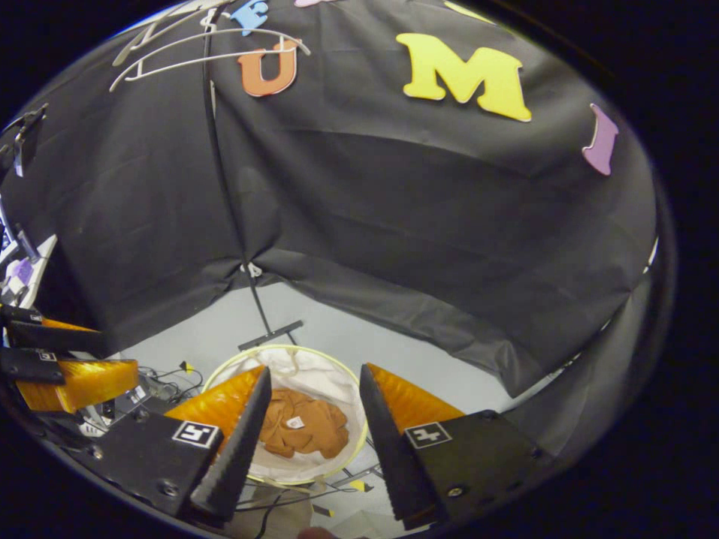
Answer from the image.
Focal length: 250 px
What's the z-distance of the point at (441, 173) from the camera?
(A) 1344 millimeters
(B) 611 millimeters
(B)
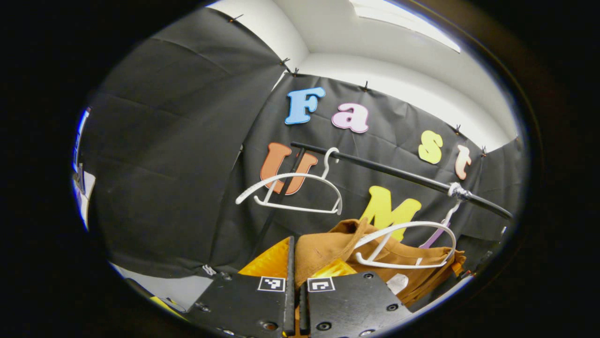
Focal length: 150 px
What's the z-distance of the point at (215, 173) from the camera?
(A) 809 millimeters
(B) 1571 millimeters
(A)
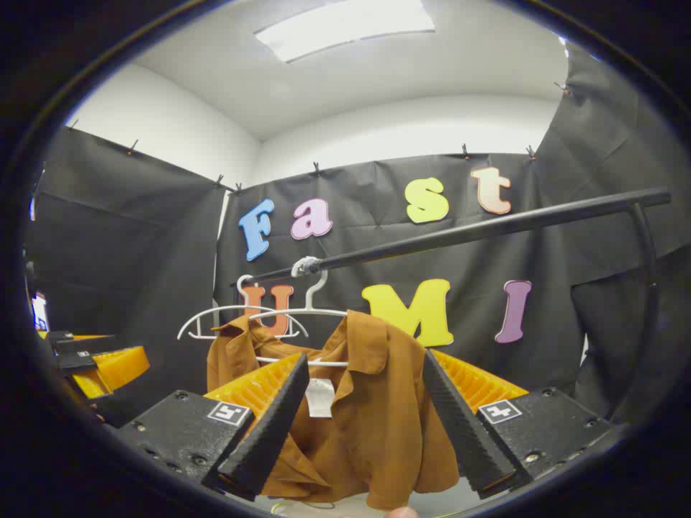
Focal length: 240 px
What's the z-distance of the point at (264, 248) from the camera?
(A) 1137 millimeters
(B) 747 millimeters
(A)
